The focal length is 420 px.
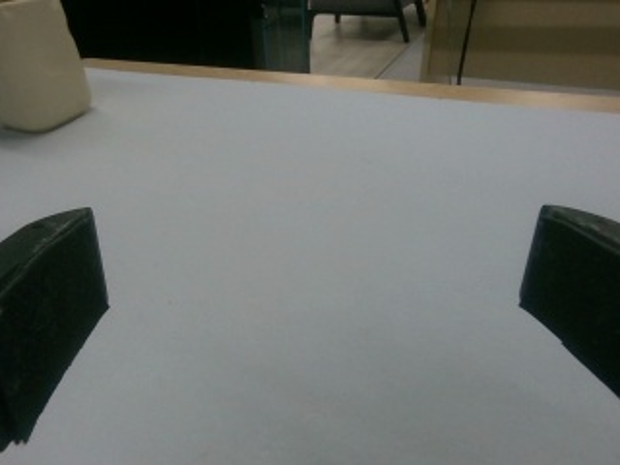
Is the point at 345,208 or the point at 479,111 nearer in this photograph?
the point at 345,208

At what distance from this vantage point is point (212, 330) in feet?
0.627

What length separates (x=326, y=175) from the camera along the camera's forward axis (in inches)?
11.74

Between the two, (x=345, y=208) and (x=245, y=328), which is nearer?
(x=245, y=328)

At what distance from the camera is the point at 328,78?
533 mm

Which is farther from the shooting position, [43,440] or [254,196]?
[254,196]

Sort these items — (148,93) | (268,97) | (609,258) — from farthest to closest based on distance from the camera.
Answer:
(148,93)
(268,97)
(609,258)

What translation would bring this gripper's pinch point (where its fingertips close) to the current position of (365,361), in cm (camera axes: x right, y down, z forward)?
(2.1, 4.7, 6.3)

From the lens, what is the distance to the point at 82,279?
3.20 inches

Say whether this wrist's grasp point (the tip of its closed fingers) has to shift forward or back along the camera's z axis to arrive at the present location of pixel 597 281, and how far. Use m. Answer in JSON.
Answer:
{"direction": "back", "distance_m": 0.036}

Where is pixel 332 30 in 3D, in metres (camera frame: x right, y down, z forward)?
(0.187, -1.753, 3.652)

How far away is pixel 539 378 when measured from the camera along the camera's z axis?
0.166 metres

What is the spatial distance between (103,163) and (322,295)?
0.747ft

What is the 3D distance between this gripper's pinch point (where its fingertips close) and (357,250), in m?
0.121

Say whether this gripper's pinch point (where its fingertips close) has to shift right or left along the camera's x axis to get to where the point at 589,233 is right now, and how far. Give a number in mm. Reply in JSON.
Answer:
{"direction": "right", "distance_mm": 49}

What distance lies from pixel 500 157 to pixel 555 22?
1.299 m

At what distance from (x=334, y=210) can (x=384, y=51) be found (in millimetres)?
3097

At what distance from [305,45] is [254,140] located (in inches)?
76.23

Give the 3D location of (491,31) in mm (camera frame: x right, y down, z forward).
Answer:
(579, -644, 1385)

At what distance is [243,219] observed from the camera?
260 millimetres

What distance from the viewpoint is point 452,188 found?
27.6 centimetres

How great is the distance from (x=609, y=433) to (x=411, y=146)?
0.224 meters

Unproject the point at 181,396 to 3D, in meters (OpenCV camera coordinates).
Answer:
(-0.052, 0.065, 0.165)

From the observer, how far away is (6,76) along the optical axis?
0.343m

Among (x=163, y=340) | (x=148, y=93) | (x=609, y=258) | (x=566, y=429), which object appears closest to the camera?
(x=609, y=258)

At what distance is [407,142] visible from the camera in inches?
13.04

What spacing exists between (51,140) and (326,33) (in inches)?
141.92
